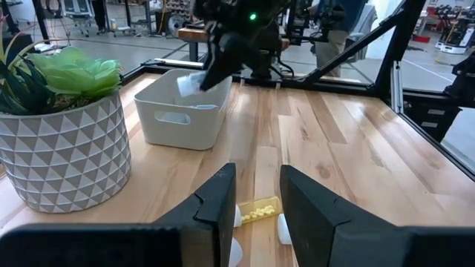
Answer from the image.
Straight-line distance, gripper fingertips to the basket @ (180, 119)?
306 mm
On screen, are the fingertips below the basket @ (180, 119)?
yes
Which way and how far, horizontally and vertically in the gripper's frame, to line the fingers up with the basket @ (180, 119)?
left: 107 mm, down: 54 mm
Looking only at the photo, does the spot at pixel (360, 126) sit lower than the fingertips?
no
